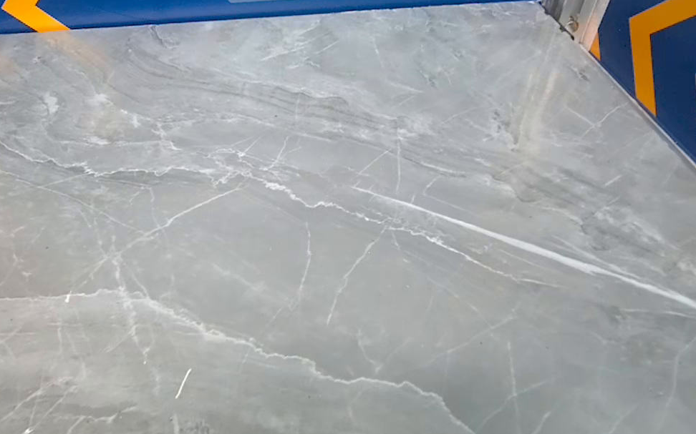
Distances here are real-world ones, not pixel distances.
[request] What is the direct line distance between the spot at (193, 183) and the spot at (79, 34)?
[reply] Around 20.1 centimeters.
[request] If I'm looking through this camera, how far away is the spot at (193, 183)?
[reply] 26.4 centimeters.
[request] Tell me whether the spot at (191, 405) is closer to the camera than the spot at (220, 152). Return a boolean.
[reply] True
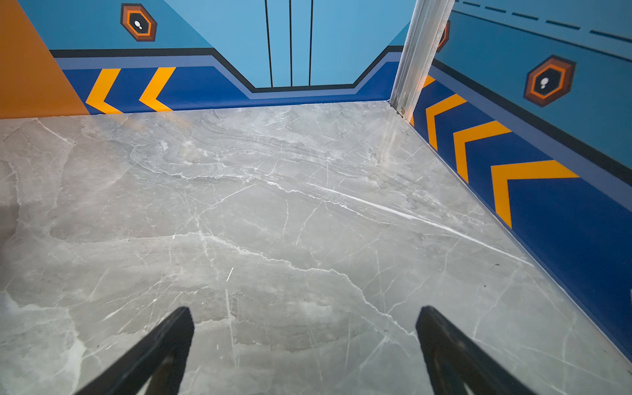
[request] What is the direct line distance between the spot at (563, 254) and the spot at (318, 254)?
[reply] Around 27.1 centimeters.
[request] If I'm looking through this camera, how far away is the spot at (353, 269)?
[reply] 19.9 centimeters.
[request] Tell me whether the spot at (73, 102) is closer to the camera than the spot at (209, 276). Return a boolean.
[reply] False
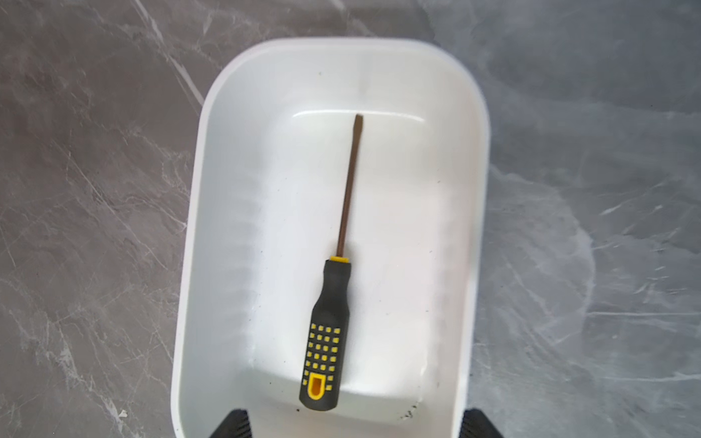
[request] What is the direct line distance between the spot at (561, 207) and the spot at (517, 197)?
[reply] Around 2.9 centimeters.
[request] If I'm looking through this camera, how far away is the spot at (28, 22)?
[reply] 32.8 centimeters.
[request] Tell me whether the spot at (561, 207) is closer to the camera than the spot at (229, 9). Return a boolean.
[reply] True
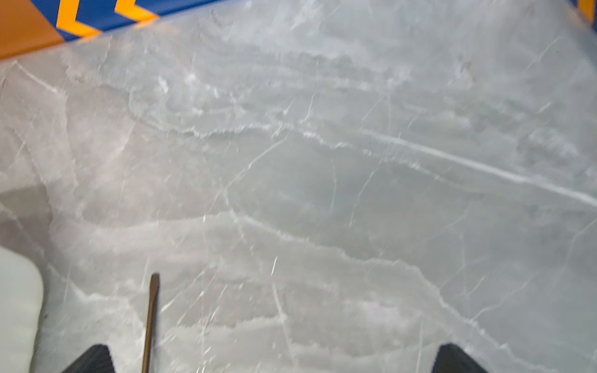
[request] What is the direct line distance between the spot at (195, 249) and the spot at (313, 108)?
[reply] Around 15.5 centimeters.
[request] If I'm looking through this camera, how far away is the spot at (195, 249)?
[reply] 25.7 centimeters.
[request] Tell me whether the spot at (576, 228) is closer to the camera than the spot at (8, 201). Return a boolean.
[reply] True
